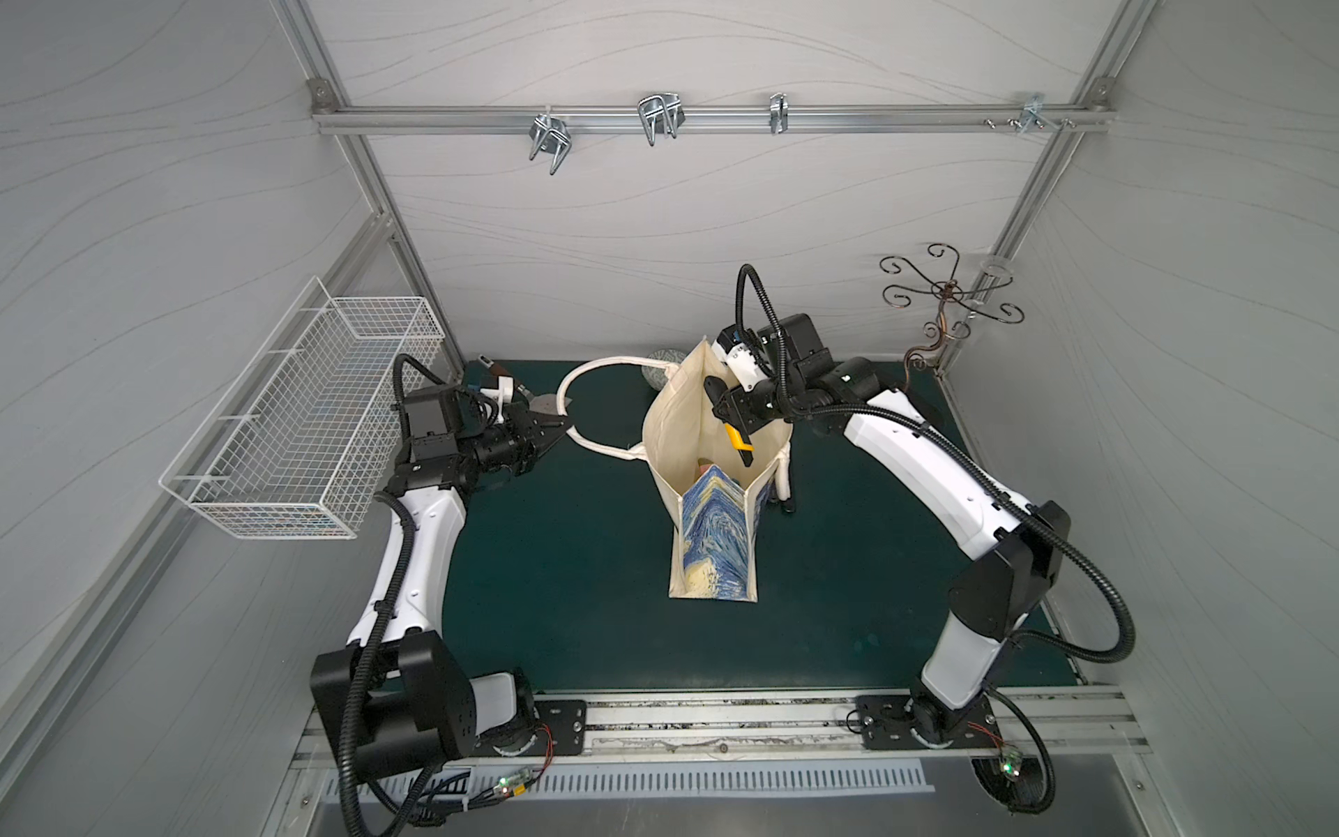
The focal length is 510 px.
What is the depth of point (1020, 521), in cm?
46.1
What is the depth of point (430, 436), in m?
0.613
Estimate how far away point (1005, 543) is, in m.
0.457
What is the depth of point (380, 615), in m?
0.430
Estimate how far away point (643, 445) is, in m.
0.735
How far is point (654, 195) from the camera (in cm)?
95.8
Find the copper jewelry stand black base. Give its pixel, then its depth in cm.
(951, 289), 91.2 cm
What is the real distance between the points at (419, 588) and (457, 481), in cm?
14.5
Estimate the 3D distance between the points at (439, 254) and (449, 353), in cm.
24.9
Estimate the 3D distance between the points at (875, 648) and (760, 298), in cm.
61.0
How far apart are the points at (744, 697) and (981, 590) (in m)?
0.449
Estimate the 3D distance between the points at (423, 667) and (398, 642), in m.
0.034
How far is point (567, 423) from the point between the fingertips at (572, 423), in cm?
1.2
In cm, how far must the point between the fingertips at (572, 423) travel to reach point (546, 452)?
6.4
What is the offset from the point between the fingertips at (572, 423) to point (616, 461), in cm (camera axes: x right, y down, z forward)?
7.1, 5.3, -4.2
